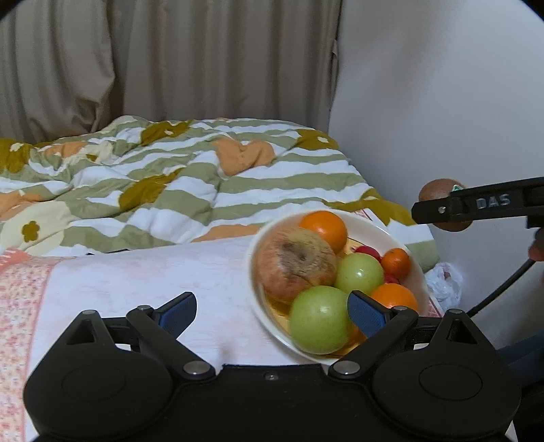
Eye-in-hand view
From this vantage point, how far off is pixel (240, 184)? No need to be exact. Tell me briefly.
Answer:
The estimated depth of pixel (240, 184) from the camera is 0.74 m.
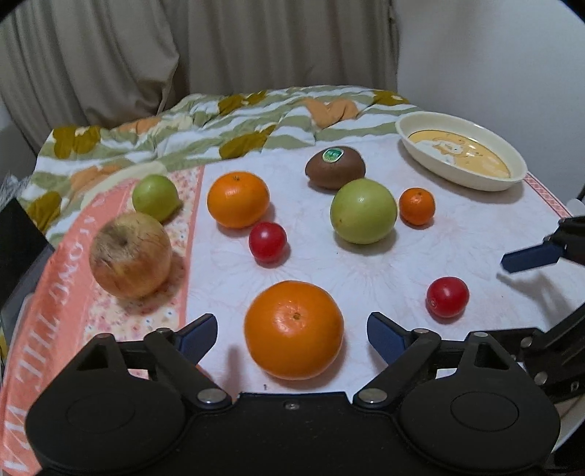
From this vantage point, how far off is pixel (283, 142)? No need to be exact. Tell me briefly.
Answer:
The estimated depth of pixel (283, 142) from the camera is 0.65 m.
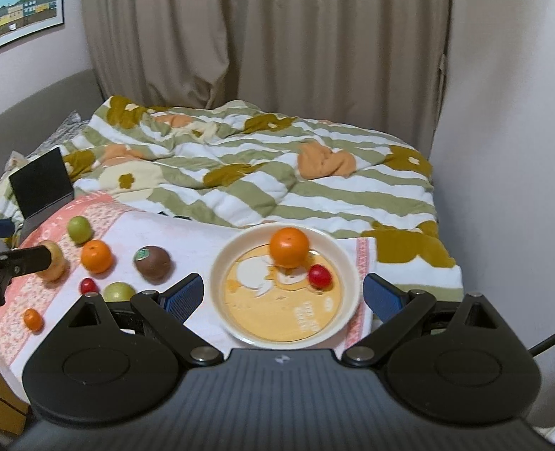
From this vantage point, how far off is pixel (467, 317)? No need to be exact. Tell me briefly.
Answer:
The estimated depth of pixel (467, 317) from the camera is 0.07 m.
